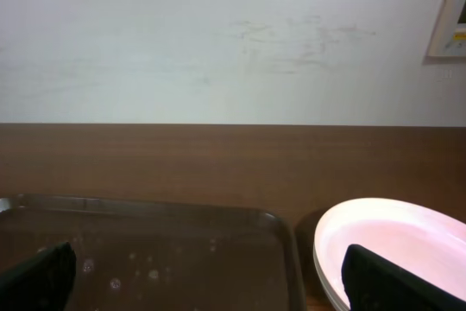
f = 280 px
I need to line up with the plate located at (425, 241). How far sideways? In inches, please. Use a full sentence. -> The lateral move that lines the hand up with the plate located at (425, 241) is 9.7in to the right.
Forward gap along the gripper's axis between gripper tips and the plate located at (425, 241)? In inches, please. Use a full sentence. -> The axial distance from the jaws to the plate located at (425, 241) is 6.9in.
